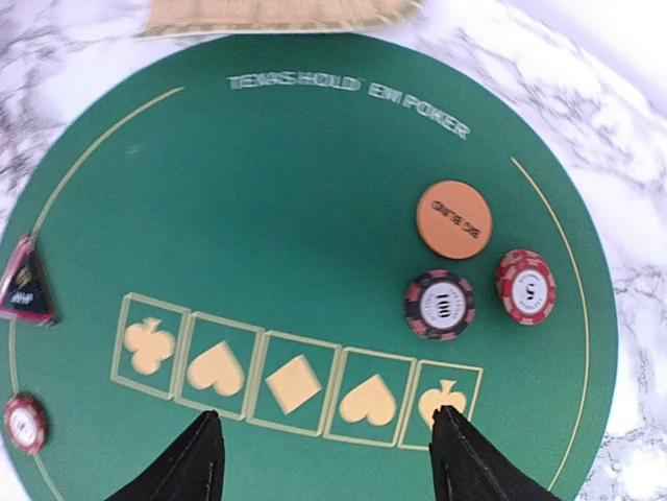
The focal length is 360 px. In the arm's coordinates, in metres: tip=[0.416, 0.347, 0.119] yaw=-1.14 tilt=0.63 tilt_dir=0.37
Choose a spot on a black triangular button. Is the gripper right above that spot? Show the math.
Black triangular button: pixel (26, 300)
Spot straight below the gripper: (319, 371)
Error right in the picture ≈ -0.204 m
Error up in the picture ≈ 0.034 m
Picture right, in the arm's axes = (cos(yaw), sin(yaw)) = (cos(-1.14), sin(-1.14)) = (0.418, -0.909)
Picture up, in the arm's axes = (-sin(yaw), cos(yaw)) = (0.909, 0.418)
Move = error right * picture right + error up * picture up = -0.204 * (0.418, -0.909) + 0.034 * (0.909, 0.418) = (-0.054, 0.200) m
New position = tip + move = (0.416, 0.347) + (-0.054, 0.200) = (0.362, 0.547) m
Length of the move = sqrt((-0.054)^2 + 0.200^2) = 0.207 m
Lined up (within 0.02 m)? 0.207 >= 0.02, so no
